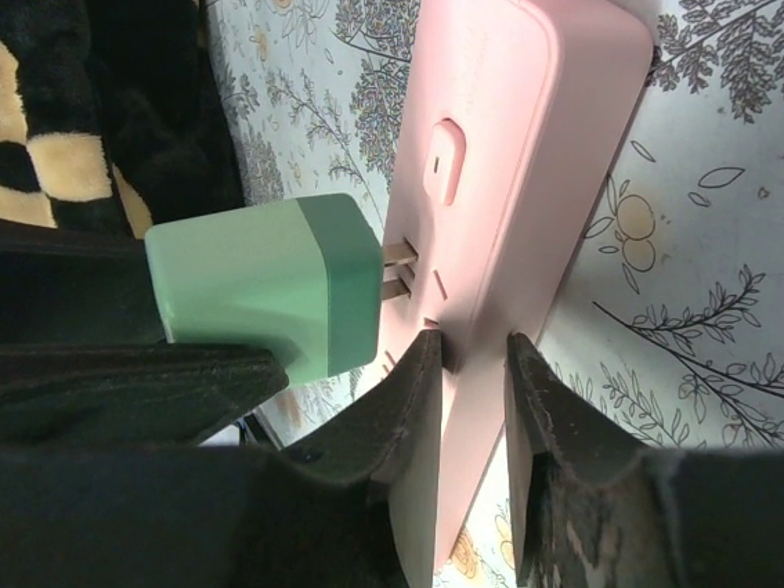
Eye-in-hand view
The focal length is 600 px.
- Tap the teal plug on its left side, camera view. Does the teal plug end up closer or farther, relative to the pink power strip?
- closer
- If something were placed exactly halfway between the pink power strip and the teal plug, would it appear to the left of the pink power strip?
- yes
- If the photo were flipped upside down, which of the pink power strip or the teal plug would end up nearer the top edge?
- the teal plug
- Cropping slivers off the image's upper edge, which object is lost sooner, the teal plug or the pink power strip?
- the pink power strip
